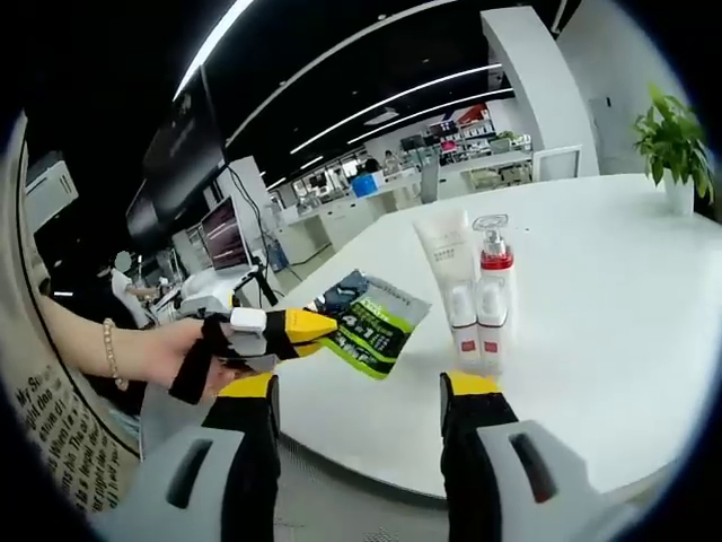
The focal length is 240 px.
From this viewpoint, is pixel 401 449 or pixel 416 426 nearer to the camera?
pixel 401 449

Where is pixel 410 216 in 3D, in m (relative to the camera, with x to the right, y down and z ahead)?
(0.238, -0.254, 1.069)

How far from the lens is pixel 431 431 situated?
0.201 m

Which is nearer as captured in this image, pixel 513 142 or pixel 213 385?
pixel 213 385

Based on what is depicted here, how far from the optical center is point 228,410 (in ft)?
0.231

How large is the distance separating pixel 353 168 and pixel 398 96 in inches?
81.67

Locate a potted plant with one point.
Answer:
(675, 140)

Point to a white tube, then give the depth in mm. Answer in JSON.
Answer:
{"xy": [447, 274], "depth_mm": 250}

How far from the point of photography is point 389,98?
3893mm

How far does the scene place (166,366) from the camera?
16.1cm

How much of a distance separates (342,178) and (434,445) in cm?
565.6

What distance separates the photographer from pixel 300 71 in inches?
85.22

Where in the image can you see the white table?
[587,305]

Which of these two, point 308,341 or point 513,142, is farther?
point 513,142

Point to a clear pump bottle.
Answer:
(492, 288)

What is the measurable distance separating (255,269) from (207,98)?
1.750ft

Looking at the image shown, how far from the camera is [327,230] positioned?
3.245 m

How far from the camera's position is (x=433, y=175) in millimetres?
1993

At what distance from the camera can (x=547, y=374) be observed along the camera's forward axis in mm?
186

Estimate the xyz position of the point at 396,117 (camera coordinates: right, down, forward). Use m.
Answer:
(0.906, -3.669, 4.812)

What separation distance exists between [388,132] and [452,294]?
5.979m
